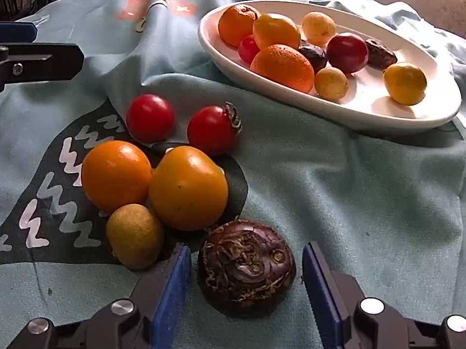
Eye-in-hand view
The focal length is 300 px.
Q1. If this photo were mirrored by mistake, on which side of the dark brown fruit at (245,261) would the red tomato at (150,119) appear, right or left?
A1. right

Q2. Suppose the camera were aimed squarely at the dark brown fruit at (245,261). Which way, right or left, should it pan to center the red tomato at (150,119)?
A2. left

Q3. Would the lens need a shorter focus distance for the dark brown fruit at (245,261) than for the red tomato at (150,119)?
A3. yes

